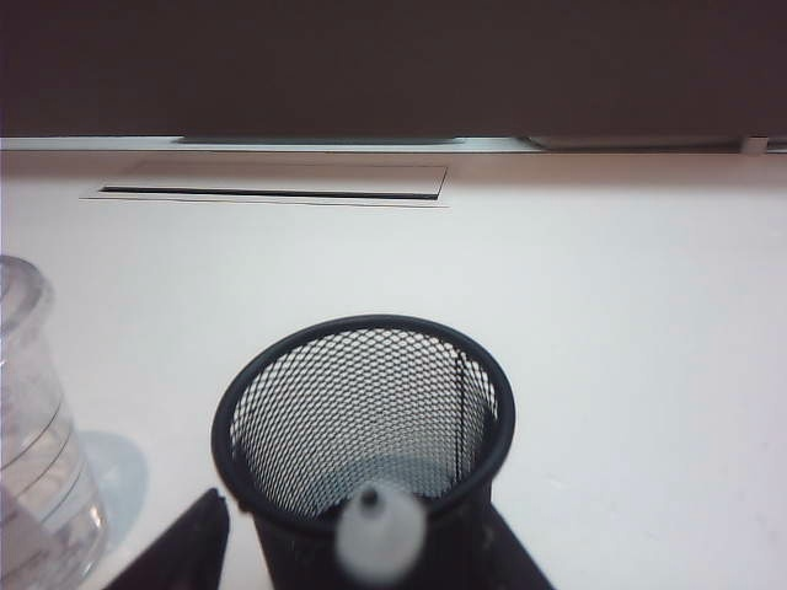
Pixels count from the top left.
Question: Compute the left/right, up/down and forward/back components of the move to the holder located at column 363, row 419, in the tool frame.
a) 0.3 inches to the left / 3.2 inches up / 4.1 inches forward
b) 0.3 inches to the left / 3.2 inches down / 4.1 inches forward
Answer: b

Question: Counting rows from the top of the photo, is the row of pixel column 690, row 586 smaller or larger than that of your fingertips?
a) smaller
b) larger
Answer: b

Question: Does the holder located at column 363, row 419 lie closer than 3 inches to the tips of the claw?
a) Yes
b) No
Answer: b

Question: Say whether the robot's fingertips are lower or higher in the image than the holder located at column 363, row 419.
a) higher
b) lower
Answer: b

